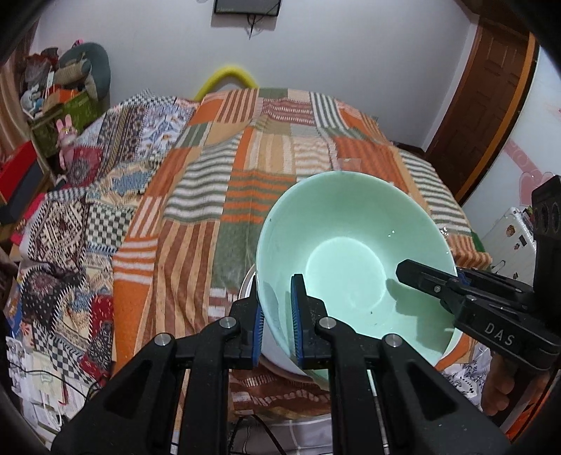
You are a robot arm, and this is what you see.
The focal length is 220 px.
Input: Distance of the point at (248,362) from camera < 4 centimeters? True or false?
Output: False
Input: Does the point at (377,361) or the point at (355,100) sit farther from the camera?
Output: point at (355,100)
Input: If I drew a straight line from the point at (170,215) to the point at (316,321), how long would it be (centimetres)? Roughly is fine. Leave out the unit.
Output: 29
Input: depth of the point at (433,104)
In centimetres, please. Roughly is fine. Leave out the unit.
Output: 153
